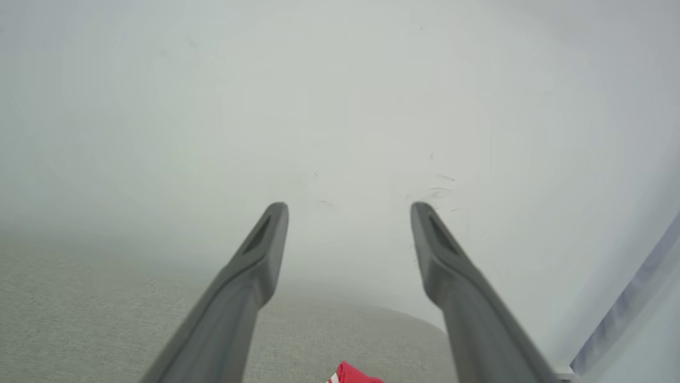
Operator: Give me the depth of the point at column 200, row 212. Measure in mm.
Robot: 564 millimeters
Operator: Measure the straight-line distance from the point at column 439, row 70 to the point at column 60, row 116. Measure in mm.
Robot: 619 millimeters
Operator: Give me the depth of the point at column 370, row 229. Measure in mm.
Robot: 587 millimeters
